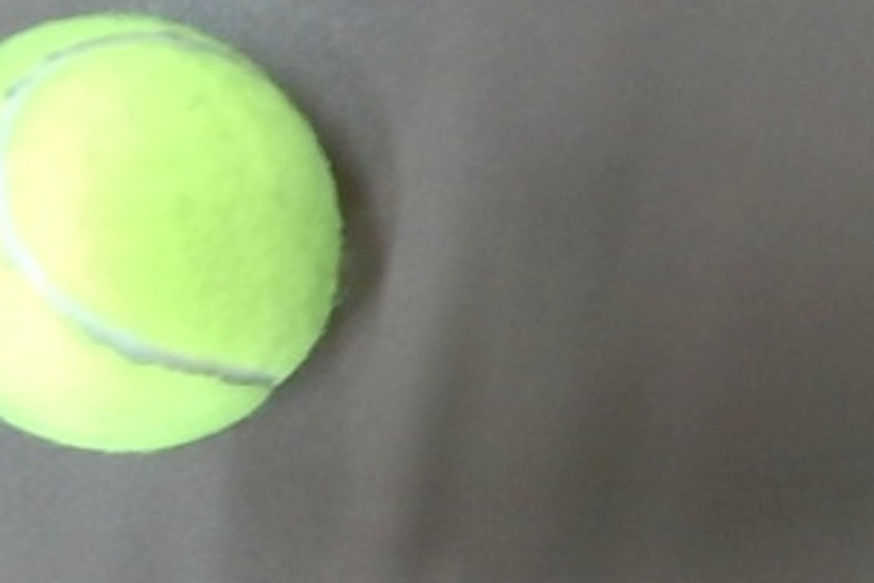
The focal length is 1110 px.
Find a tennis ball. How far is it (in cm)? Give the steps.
Pixel: (115, 221)
Edge pixels: (118, 15), (118, 450)
Apparent span = 450 - 15 = 435 px
Actual span ≈ 6.4 cm
Depth = focal length × actual span / apparent span = 1110 × 6.4 / 435 = 16.3 cm
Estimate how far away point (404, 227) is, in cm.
20.5
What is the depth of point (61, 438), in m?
0.168
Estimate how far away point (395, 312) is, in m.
0.207
